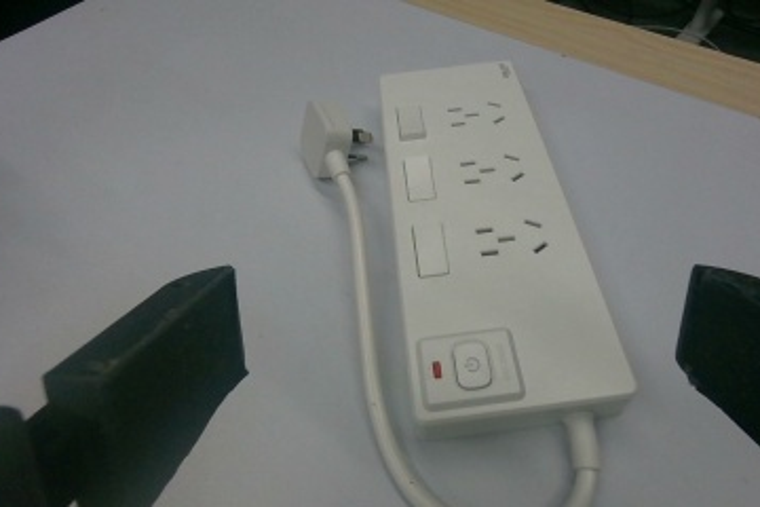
Input: Which is at less depth: the power strip or the plug?
(1) the power strip (2) the plug
Output: (1) the power strip
Input: I need the width of the power strip.
(1) 0.055 m (2) 0.082 m (3) 0.120 m
Output: (2) 0.082 m
